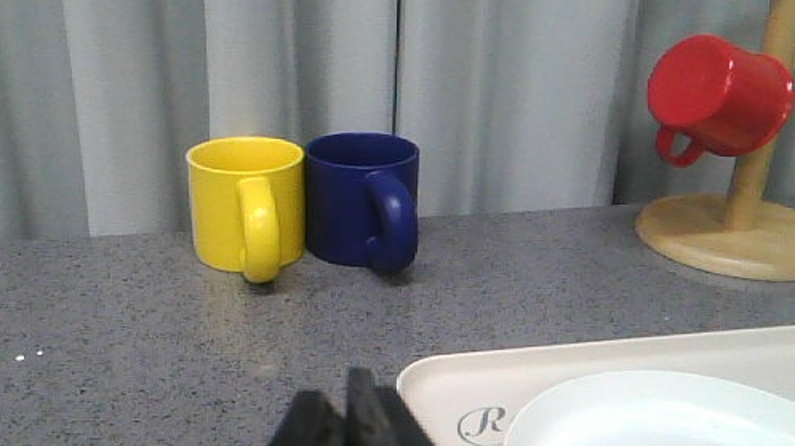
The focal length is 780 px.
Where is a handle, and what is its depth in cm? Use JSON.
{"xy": [261, 229], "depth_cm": 53.1}
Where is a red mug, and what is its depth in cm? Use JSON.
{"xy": [715, 93], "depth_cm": 51.7}
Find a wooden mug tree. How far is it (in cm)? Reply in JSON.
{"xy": [736, 234], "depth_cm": 62.3}
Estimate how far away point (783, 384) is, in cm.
45.3
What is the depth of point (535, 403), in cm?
40.6
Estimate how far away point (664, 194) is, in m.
0.725
